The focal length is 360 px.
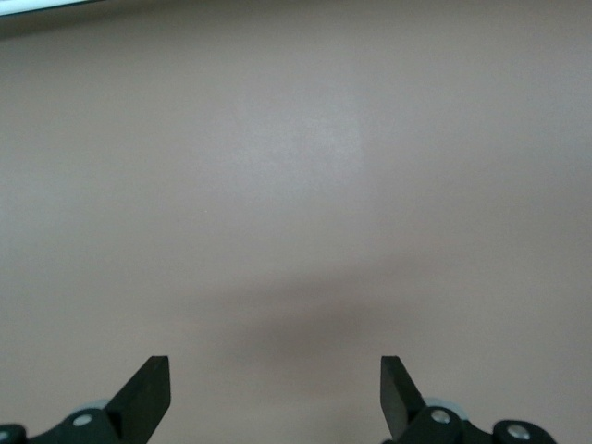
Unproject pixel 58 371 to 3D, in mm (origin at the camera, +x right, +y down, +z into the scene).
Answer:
(-414, 251, 612)

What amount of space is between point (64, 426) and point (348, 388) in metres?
0.576

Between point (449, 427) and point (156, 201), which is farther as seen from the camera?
point (156, 201)

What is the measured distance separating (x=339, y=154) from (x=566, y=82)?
0.380m

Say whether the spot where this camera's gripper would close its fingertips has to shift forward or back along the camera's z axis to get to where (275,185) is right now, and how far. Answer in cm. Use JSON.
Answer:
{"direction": "forward", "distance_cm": 42.0}

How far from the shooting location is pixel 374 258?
23.31 inches

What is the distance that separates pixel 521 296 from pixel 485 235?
122 mm

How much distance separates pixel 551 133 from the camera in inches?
22.60

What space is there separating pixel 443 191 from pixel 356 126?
0.178m

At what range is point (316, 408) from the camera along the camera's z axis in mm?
613

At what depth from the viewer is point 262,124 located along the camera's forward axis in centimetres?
57.7

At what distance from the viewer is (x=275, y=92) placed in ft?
1.878

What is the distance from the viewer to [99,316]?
0.604 meters

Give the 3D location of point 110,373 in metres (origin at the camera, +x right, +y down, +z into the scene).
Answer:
(-0.324, 0.253, 0.612)

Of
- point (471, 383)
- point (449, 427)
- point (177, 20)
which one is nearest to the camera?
point (449, 427)

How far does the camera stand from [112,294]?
23.65 inches

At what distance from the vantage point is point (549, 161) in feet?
1.895

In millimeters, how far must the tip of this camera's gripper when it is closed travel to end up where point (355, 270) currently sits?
442

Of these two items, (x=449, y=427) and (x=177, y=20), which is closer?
(x=449, y=427)

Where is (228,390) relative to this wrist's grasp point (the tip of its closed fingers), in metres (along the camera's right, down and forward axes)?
(-0.111, 0.221, 0.448)

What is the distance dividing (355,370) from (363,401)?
0.058 m

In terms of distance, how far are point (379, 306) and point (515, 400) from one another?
28.8 cm

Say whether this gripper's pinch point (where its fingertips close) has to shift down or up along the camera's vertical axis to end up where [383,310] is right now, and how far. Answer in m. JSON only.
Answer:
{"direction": "down", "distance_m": 0.079}

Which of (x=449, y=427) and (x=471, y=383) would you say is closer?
(x=449, y=427)

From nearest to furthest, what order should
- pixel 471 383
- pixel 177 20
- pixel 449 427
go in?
pixel 449 427 < pixel 177 20 < pixel 471 383

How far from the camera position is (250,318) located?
602 mm

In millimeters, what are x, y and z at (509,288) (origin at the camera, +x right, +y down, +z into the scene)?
(351, 104, 594)
